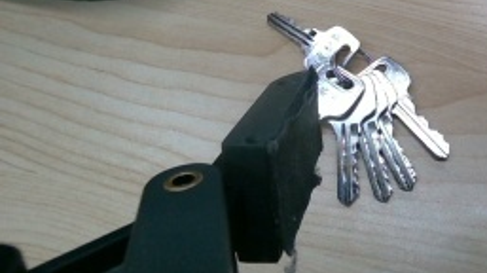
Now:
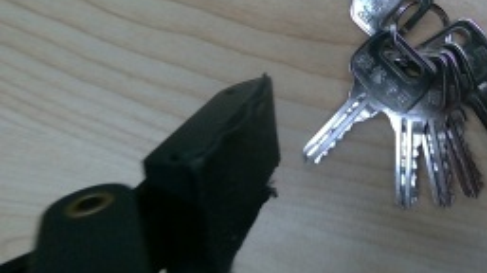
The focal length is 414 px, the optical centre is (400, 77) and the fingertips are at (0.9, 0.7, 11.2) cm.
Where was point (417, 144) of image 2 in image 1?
[355, 143]
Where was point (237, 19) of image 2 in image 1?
[223, 77]
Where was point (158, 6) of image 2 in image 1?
[168, 74]
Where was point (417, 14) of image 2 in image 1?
[350, 57]
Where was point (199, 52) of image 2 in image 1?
[189, 99]
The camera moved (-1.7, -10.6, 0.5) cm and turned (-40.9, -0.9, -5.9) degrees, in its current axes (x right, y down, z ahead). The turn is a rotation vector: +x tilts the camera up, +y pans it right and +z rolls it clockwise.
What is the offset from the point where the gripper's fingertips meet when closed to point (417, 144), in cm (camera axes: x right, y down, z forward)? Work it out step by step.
Match in image 1: (355, 143)
Lens distortion: small
Corrected for the turn = (355, 143) rotated by (40.9, 0.9, 5.9) degrees = (365, -185)
Shift in y = -185 - 144 = -329 px
Pixels from centre = -185 - 77 = -262 px
Depth = (focal length * move down - pixels from centre * move ahead) / shift = (414 * (-10.6) - (-262) * 0.5) / (-329) = (-4388.4 - (-131)) / (-329) = -4257.4 / (-329) = 12.9 cm
Right of the camera = (x - centre x) * depth / focal length = (417 - 400) * 12.9 / 414 = 0.5 cm
Down from the camera = (y - centre y) * depth / focal length = (144 - 77) * 12.9 / 414 = 2.1 cm
Offset = (right, down, depth) - fingertips = (0.5, 2.1, 12.9) - (0.9, 0.7, 11.2) = (-0.4, 1.4, 1.7) cm
Would the fingertips close on that exact spot? no
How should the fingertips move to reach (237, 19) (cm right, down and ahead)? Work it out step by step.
Match in image 1: (223, 77)
Lens distortion: small
Corrected for the turn = (223, 77) rotated by (40.9, 0.9, 5.9) degrees = (192, -308)
Shift in y = -308 - 19 = -327 px
Pixels from centre = -308 - 77 = -385 px
Depth = (focal length * move down - pixels from centre * move ahead) / shift = (414 * (-10.6) - (-385) * 0.5) / (-327) = (-4388.4 - (-192.5)) / (-327) = -4195.9 / (-327) = 12.8 cm
Right of the camera = (x - centre x) * depth / focal length = (237 - 400) * 12.8 / 414 = -5.0 cm
Down from the camera = (y - centre y) * depth / focal length = (19 - 77) * 12.8 / 414 = -1.8 cm
Offset = (right, down, depth) - fingertips = (-5.0, -1.8, 12.8) - (0.9, 0.7, 11.2) = (-5.9, -2.5, 1.6) cm
Would the fingertips close on that exact spot? no
